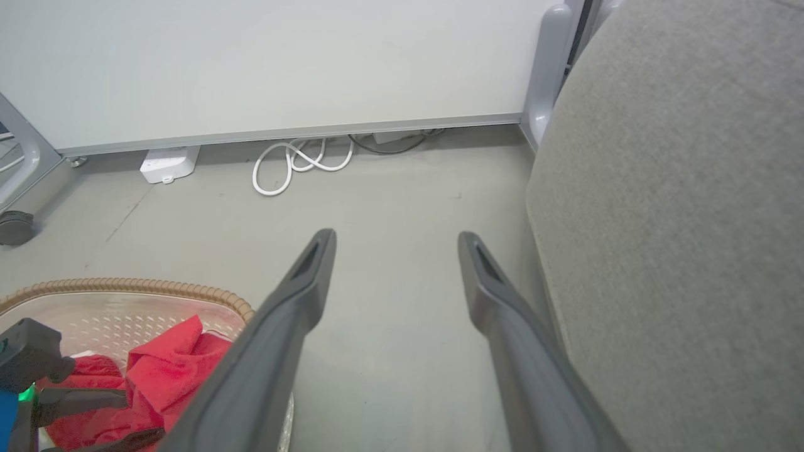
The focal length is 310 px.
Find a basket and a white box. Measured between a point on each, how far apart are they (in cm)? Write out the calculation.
Basket: pixel (157, 288), depth ≈ 25.4 cm
White box: pixel (169, 165), depth ≈ 59.9 cm
Difference across the image ≈ 30.5 cm
Depth difference = 59.9 − 25.4 = 34.5 cm
Straight-line distance = √(difference across the image² + depth difference²) = √(30.5² + 34.5²) = 46.0 cm
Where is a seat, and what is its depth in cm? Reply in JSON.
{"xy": [678, 219], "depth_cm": 12.9}
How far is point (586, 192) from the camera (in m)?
0.20
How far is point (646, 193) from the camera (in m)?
0.15
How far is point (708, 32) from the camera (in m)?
0.13
